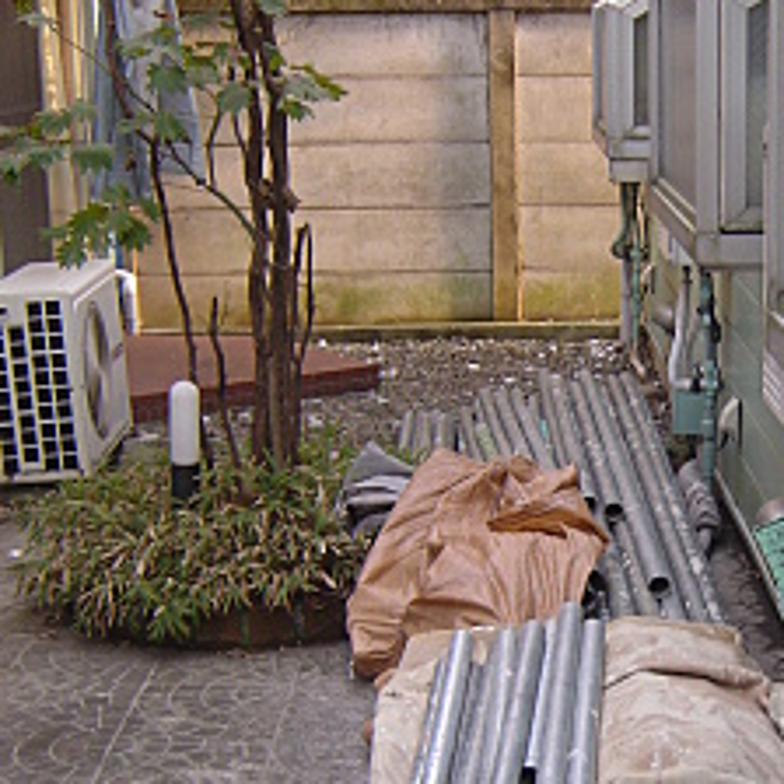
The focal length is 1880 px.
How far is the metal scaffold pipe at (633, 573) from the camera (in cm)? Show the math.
Edges: (613, 521), (654, 616)
Real span ≈ 39.2 cm
Span in the image = √((654 - 613)² + (616 - 521)²) = 103 px
Depth = focal length × real span / span in the image = 1880 × 39.2 / 103 = 715.5 cm
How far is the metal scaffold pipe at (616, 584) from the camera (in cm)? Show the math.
Edges: (611, 542), (630, 615)
Real span ≈ 27.7 cm
Span in the image = √((630 - 611)² + (615 - 542)²) = 75 px
Depth = focal length × real span / span in the image = 1880 × 27.7 / 75 = 694.3 cm
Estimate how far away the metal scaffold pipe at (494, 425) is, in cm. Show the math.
Edges: (483, 390), (498, 459)
Real span ≈ 35.9 cm
Span in the image = √((498 - 483)² + (459 - 390)²) = 71 px
Depth = focal length × real span / span in the image = 1880 × 35.9 / 71 = 950.6 cm
